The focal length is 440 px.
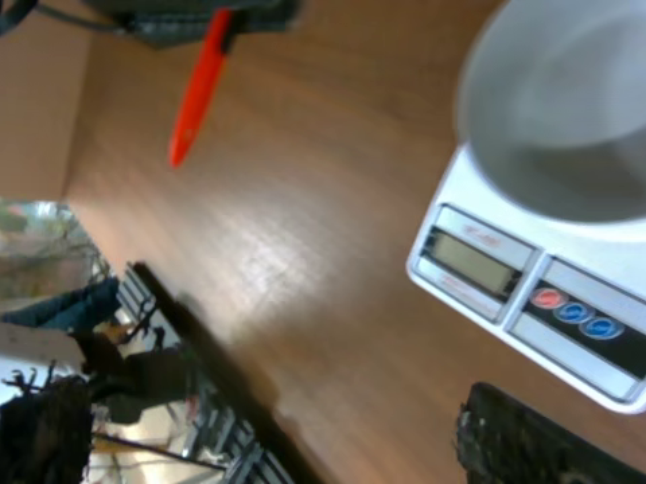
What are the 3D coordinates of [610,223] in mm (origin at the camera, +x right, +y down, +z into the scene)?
(117, -7, 189)

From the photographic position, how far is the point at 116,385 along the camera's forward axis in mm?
394

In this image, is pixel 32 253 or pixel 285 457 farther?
pixel 32 253

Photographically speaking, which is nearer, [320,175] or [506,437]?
[506,437]

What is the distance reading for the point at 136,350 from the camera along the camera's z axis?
554mm

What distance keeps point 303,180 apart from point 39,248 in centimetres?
218.9

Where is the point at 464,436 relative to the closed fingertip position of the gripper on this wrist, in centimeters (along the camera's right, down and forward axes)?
(3.9, 0.7, 0.2)

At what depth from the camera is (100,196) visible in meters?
0.727

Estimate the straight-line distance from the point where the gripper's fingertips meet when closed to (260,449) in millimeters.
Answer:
375

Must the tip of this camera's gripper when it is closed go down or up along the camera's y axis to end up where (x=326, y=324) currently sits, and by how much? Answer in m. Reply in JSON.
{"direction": "down", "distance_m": 0.040}

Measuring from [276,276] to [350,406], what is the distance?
5.57 inches

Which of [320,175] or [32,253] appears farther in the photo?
[32,253]

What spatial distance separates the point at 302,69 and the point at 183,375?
34.6 centimetres

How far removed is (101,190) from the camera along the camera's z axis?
0.723 metres

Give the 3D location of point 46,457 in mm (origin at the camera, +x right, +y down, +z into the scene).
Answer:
(-49, 39, 73)

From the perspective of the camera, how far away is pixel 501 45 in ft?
0.745

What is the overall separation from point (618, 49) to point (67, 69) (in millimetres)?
846

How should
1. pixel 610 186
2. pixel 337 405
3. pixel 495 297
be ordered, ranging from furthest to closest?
1. pixel 337 405
2. pixel 495 297
3. pixel 610 186

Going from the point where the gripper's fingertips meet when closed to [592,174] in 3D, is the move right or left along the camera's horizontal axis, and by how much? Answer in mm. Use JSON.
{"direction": "right", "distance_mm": 143}

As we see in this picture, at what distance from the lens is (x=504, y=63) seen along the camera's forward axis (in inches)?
9.22

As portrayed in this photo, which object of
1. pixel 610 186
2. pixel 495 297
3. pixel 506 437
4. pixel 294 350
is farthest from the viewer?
pixel 294 350

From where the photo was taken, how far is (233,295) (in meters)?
0.483

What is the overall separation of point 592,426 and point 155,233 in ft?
1.730

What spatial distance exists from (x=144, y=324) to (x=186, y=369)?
4.44 inches

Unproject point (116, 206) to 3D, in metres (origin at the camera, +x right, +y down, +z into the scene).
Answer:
(-0.337, -0.058, 0.682)

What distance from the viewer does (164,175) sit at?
0.583 m

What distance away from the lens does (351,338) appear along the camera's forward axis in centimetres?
37.7
